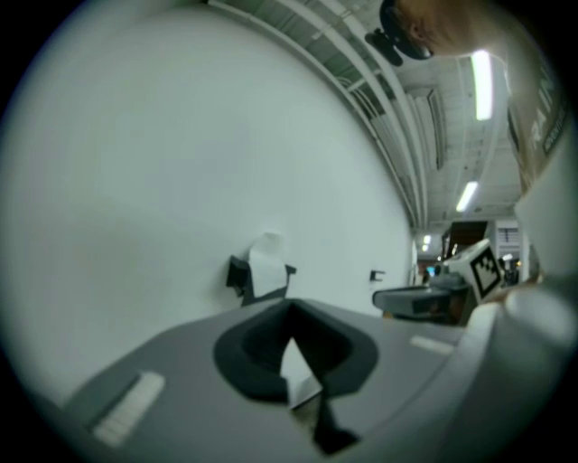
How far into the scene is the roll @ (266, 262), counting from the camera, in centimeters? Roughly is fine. 34 centimeters
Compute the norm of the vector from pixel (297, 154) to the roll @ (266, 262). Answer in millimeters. 468 millimeters
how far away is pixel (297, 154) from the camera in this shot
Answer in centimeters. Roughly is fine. 54 centimeters
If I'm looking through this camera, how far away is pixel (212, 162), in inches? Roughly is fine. 13 inches
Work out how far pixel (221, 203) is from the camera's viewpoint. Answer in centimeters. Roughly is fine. 36 centimeters
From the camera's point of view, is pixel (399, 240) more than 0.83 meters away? yes
